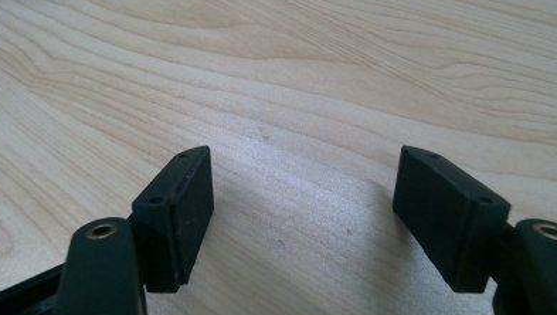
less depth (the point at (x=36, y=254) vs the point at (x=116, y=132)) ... the point at (x=36, y=254)
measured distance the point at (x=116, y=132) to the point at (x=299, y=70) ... 3.2 inches
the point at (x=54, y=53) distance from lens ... 5.6 inches
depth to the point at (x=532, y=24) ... 5.9 inches
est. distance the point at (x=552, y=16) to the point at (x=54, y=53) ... 9.5 inches
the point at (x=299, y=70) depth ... 5.4 inches
